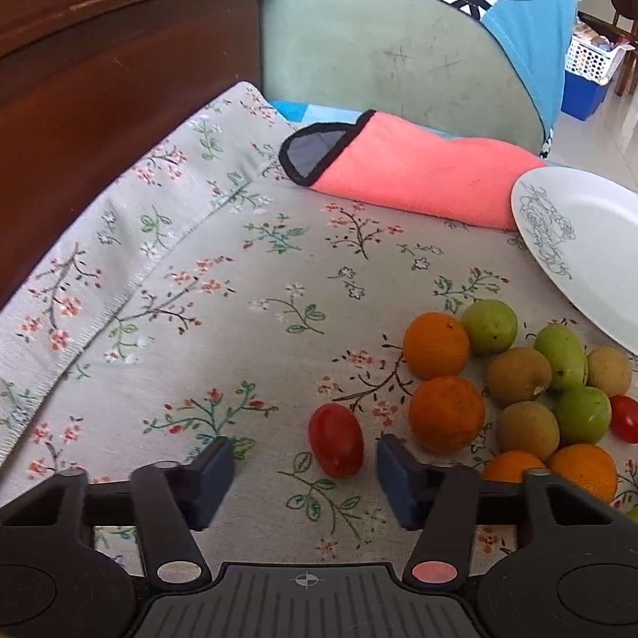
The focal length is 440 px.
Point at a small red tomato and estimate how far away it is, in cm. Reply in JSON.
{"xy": [335, 436], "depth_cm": 16.3}
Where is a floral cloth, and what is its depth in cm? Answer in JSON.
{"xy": [212, 299], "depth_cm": 22.8}
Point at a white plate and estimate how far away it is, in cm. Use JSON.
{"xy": [614, 254], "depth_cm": 25.8}
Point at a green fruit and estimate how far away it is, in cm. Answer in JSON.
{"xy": [490, 323], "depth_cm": 18.7}
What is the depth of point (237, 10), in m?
0.312
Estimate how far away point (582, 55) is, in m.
1.137
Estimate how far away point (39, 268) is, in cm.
20.1
